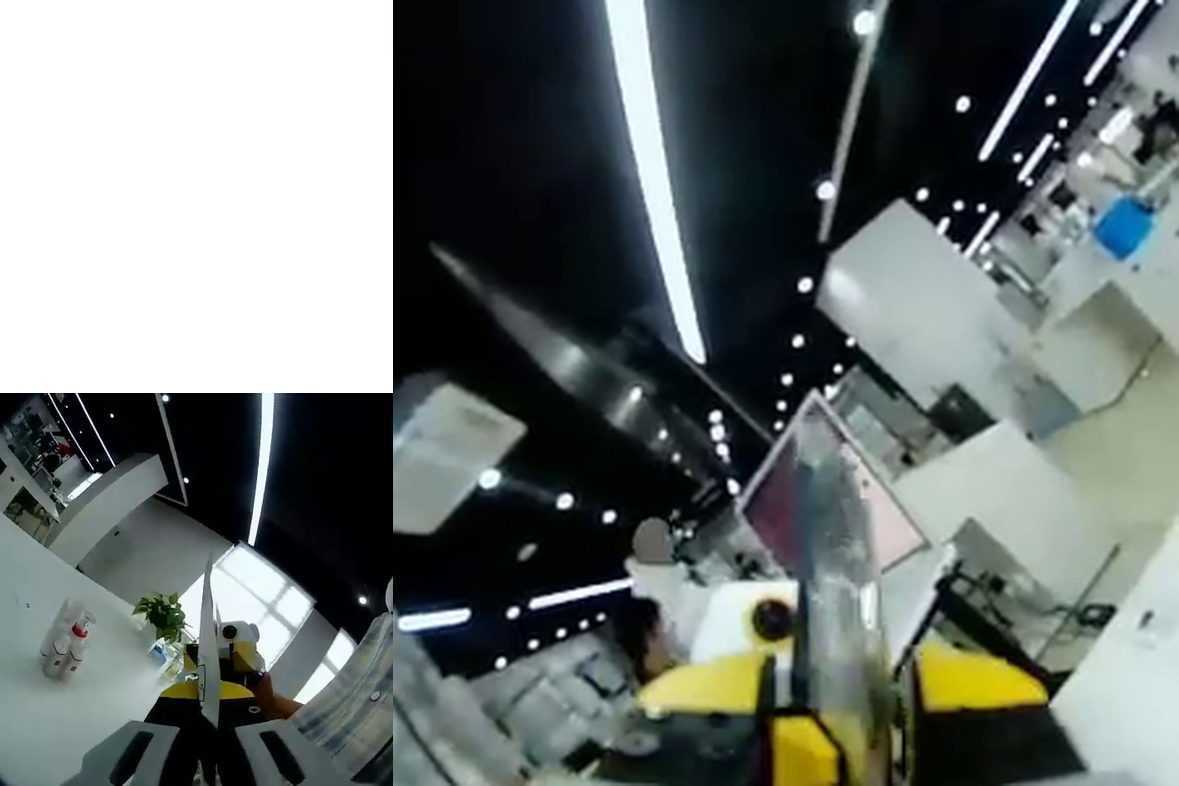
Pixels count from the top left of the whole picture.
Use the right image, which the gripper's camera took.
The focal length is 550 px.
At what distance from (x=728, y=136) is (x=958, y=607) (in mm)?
2910

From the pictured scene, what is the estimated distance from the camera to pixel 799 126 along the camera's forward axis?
3297 millimetres

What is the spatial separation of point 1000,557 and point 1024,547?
9.9 cm

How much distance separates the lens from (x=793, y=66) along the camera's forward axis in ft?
9.077

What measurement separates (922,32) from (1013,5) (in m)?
1.177

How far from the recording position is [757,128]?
3.058m

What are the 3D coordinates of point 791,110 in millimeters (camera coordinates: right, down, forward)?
(-1, -1772, 3116)

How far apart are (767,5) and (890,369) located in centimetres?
358.5

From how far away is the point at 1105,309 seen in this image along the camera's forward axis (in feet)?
10.883

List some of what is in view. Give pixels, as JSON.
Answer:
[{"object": "thin clear sheet", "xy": [833, 534]}]

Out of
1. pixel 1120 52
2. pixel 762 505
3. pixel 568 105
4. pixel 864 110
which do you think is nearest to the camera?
pixel 762 505

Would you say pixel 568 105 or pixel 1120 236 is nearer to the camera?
pixel 568 105

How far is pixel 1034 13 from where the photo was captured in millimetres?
3719

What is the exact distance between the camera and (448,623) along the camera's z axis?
12.378ft

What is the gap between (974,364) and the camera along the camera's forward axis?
174.29 inches

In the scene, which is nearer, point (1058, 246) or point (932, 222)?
point (1058, 246)

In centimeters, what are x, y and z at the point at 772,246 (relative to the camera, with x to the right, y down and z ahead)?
(-11.7, -117.6, 430.0)

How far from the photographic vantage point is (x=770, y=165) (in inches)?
135.26
